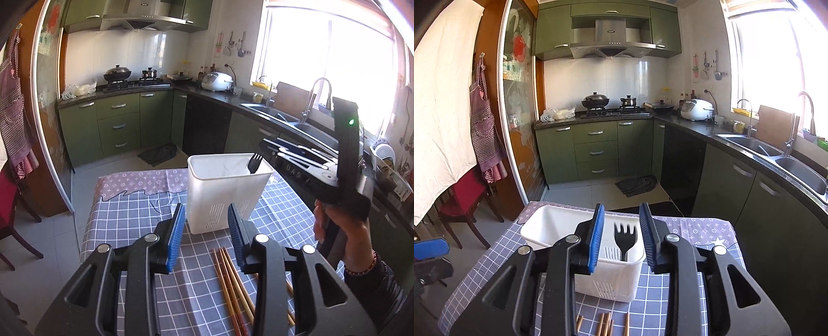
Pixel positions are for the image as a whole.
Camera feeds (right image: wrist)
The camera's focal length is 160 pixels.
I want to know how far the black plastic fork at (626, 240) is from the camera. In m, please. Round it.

0.17 meters

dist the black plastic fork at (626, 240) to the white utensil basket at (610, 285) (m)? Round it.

0.06 meters

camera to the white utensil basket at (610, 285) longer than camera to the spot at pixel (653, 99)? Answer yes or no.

no

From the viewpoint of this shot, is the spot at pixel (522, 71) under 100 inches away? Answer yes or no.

yes

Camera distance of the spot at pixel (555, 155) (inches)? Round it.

64 inches

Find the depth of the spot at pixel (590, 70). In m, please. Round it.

1.75 meters

